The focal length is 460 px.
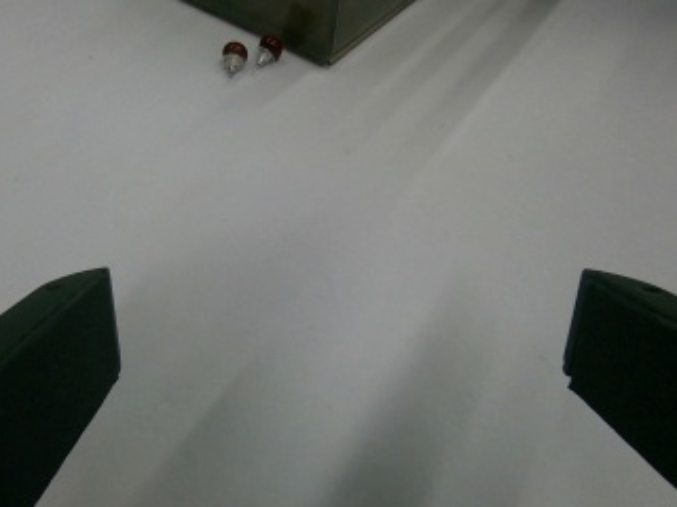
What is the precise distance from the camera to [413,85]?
0.220 meters

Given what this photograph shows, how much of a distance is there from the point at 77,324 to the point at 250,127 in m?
0.134

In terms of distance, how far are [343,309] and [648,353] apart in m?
0.090

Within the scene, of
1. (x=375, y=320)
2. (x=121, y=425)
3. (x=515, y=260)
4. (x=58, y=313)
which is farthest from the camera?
(x=515, y=260)

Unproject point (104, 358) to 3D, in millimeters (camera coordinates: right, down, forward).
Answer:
(-42, 19, 79)

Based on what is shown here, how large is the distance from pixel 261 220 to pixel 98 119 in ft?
0.279

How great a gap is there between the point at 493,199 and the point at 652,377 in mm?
123

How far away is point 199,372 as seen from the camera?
12.9 centimetres

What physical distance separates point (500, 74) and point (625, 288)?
18.8 centimetres

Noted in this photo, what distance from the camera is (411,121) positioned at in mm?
205

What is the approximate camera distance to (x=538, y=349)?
0.149 m

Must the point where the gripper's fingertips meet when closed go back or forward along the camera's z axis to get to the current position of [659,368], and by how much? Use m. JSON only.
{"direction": "back", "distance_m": 0.047}

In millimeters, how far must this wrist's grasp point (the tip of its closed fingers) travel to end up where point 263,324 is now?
38

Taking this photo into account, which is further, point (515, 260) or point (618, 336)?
point (515, 260)

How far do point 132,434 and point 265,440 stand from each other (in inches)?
1.39

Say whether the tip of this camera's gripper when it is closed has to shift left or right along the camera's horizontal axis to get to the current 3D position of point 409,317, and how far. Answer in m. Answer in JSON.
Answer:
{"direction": "right", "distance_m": 0.022}

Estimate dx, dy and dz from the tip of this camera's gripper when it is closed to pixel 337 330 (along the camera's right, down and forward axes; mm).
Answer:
(-1, 16, 29)

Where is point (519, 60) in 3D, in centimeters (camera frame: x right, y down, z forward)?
(9.3, -10.0, 24.4)

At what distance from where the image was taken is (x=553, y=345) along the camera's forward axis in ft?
0.495

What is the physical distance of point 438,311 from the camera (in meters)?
0.152

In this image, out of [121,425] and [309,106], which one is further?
[309,106]

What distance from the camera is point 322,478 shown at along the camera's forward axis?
0.118 metres

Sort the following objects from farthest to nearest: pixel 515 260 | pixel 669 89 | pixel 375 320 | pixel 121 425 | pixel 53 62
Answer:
pixel 669 89 → pixel 53 62 → pixel 515 260 → pixel 375 320 → pixel 121 425

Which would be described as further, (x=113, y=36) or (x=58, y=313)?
(x=113, y=36)

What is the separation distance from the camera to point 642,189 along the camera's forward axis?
0.653 feet

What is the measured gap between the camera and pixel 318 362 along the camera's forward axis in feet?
0.447

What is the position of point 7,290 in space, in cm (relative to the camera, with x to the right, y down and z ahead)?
(-10.3, 1.2, 13.4)
